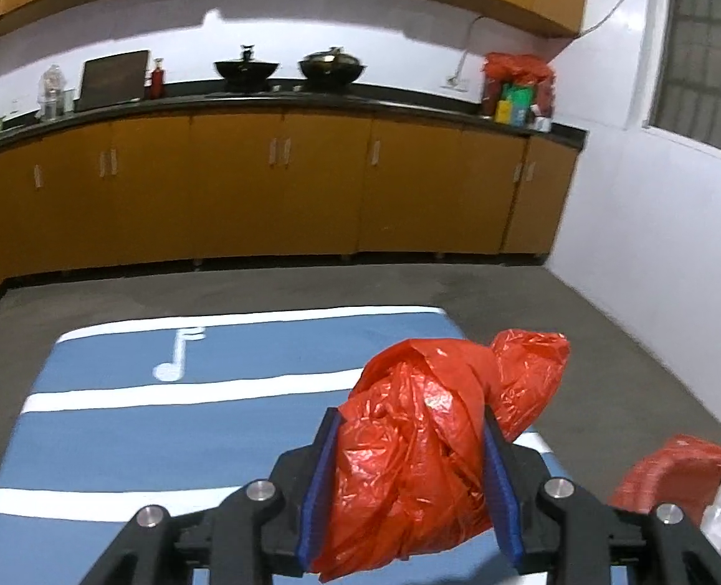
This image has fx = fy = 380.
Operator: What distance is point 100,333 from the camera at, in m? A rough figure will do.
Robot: about 0.42 m
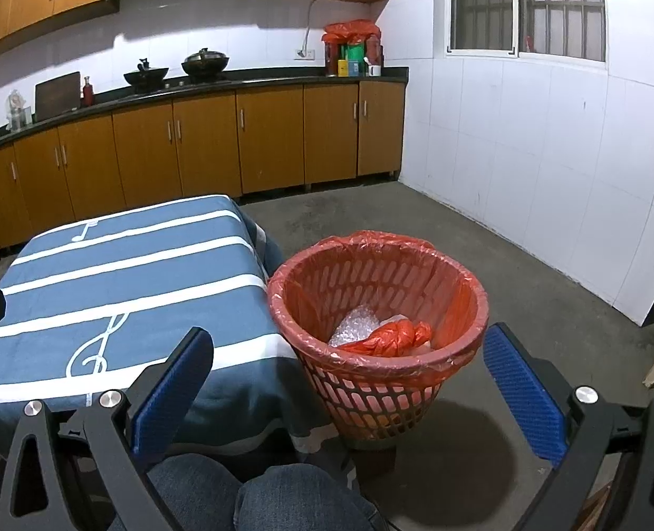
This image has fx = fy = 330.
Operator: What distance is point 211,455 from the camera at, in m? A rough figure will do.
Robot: about 0.32 m
